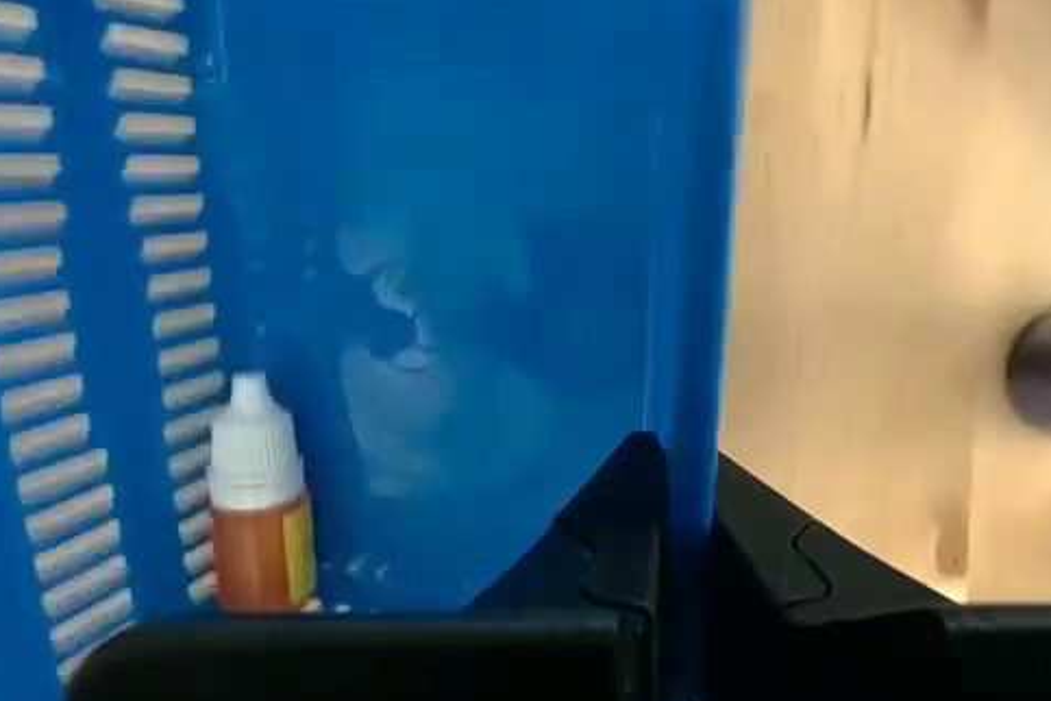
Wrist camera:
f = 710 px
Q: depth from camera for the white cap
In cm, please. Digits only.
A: 16.0
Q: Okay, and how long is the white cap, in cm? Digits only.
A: 3.1
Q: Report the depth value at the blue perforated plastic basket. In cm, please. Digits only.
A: 16.7
